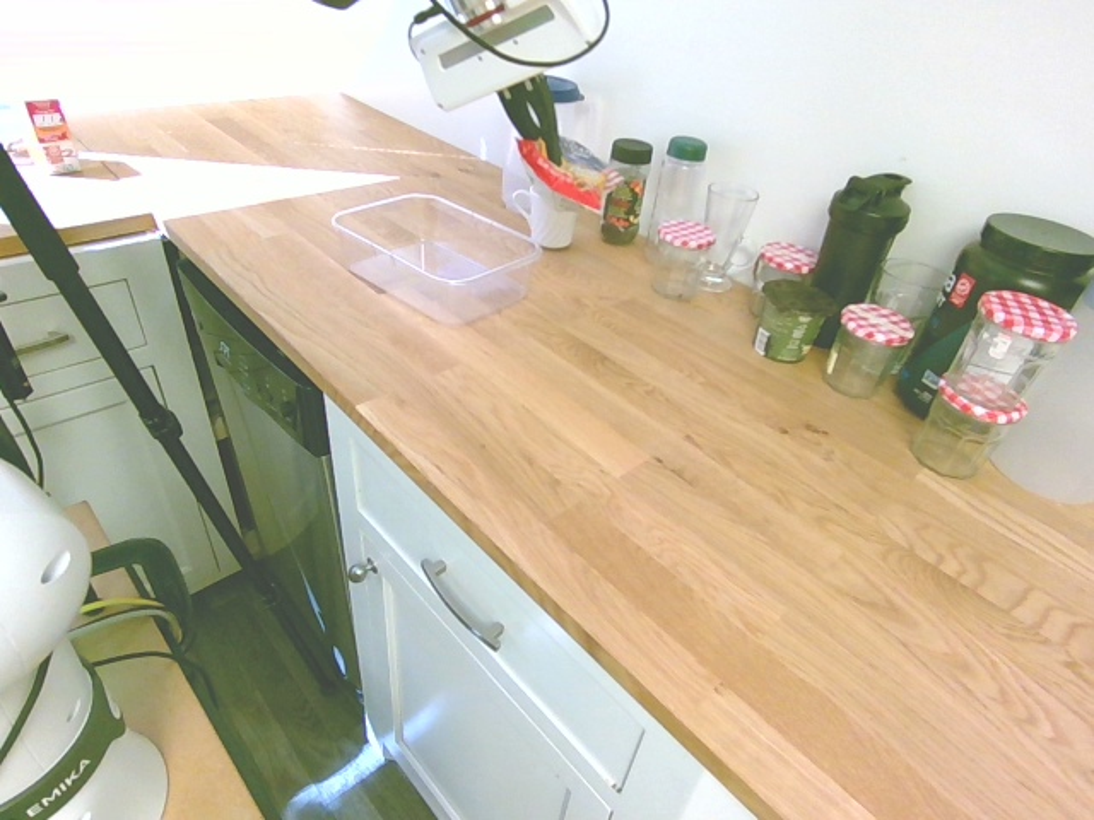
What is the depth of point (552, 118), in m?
0.719
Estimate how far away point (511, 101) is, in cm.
70.7
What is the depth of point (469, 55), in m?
0.686
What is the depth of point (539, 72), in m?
0.682
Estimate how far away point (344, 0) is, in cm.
57.8
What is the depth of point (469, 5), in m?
0.625
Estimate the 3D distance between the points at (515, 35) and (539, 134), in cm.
9.8
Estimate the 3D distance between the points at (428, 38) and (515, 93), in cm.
10.3
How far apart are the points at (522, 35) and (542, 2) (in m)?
0.037
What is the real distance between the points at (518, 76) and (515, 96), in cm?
2.5
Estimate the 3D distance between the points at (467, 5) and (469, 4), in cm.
0.2
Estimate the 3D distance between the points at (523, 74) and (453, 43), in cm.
8.0
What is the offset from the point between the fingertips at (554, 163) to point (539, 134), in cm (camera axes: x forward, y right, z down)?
-2.9, -1.7, -2.1
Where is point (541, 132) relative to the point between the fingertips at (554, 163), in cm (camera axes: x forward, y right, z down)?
-3.1, -1.5, -2.2
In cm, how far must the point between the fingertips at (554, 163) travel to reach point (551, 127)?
4.2
